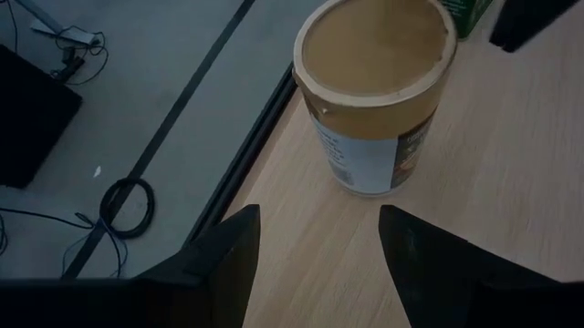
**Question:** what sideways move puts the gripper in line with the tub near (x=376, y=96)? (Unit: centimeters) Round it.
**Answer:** right by 2

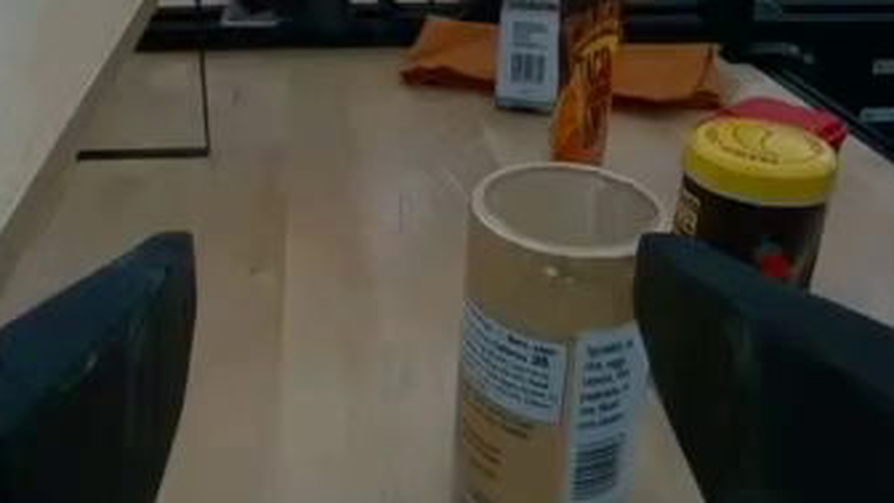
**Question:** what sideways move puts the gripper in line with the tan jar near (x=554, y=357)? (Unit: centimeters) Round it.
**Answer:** right by 5

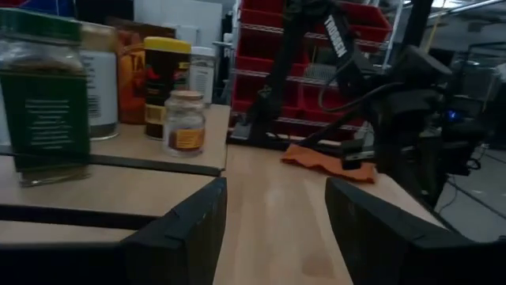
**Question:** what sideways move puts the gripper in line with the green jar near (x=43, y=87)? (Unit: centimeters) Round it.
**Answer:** left by 14

